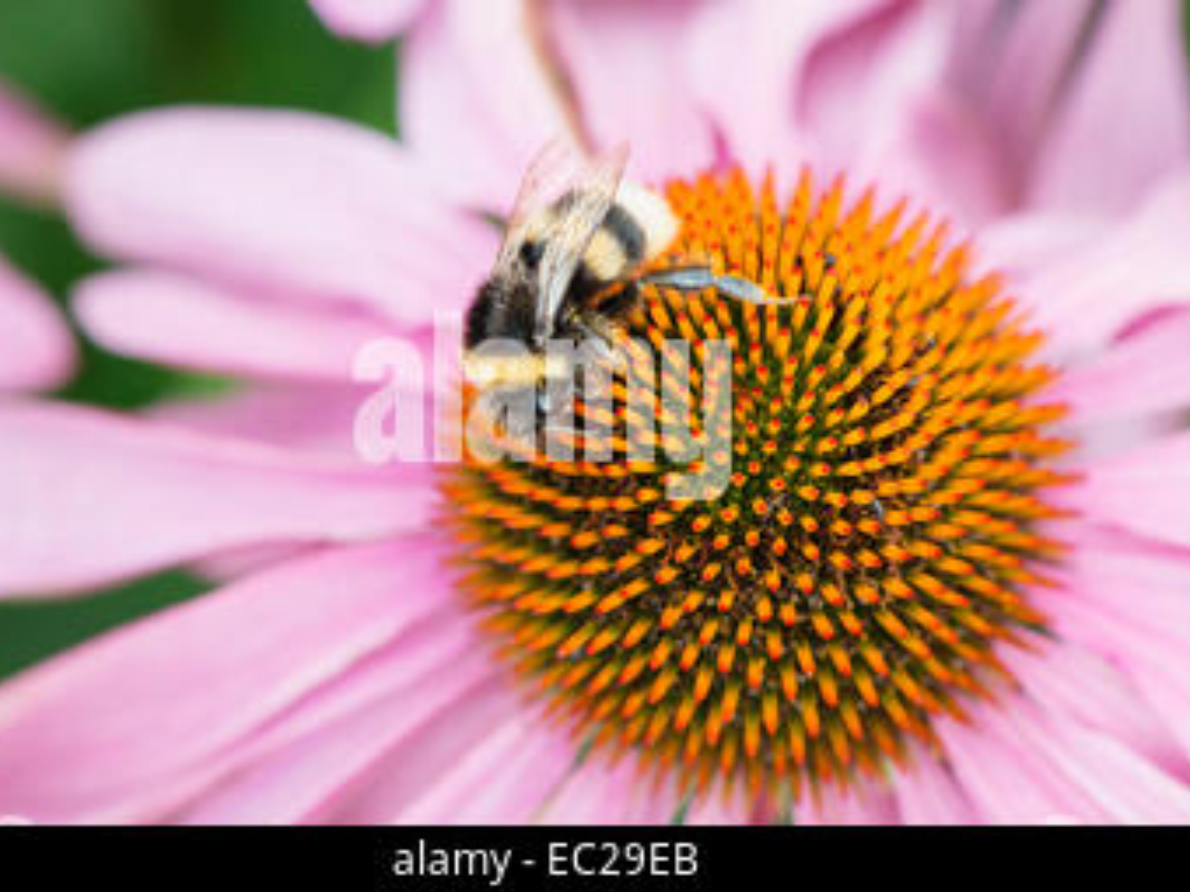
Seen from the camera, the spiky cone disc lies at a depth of 14.2 centimetres.
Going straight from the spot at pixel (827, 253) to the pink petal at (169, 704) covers 4.6 centimetres.
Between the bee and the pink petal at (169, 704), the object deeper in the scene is the pink petal.
